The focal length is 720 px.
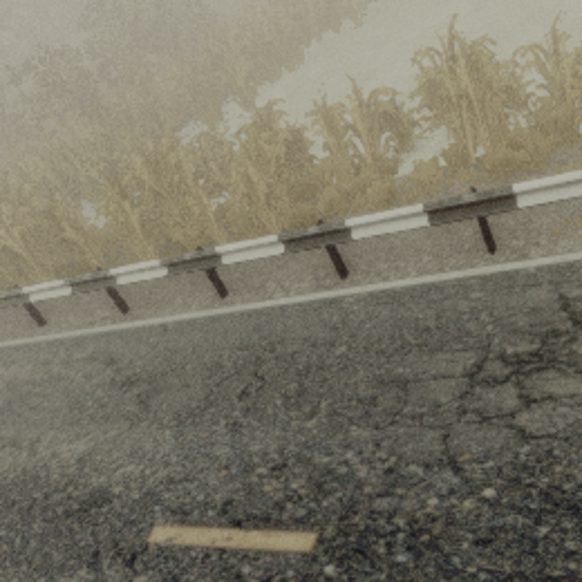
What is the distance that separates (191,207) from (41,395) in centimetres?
371

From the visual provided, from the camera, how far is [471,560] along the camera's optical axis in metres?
4.97

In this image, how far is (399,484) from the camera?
19.1 ft

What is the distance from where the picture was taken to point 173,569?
618cm

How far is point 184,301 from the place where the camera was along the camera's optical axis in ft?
36.1

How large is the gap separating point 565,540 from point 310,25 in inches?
779

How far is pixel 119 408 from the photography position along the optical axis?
8795mm

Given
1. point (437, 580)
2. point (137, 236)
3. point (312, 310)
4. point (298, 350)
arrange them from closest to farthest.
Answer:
point (437, 580), point (298, 350), point (312, 310), point (137, 236)

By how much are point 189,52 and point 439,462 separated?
25.9 metres

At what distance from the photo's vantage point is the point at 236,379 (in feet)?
26.9

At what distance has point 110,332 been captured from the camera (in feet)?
35.7

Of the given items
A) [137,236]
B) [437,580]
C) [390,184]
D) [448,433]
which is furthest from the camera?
[137,236]

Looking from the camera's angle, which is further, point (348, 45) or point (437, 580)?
point (348, 45)

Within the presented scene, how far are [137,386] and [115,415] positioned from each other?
0.52 meters

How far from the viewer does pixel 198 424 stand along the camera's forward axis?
7.78 meters

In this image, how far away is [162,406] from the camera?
331 inches

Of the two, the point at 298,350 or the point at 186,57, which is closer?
the point at 298,350

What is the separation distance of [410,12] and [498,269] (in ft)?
52.6

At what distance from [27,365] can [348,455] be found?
660 centimetres

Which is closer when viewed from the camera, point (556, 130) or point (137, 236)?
point (556, 130)

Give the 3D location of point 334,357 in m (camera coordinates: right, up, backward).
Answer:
(0.48, -0.72, -7.73)

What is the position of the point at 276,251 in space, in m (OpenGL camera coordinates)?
(-0.18, 0.50, -9.26)

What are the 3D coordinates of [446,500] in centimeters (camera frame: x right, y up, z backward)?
(120, -161, -548)
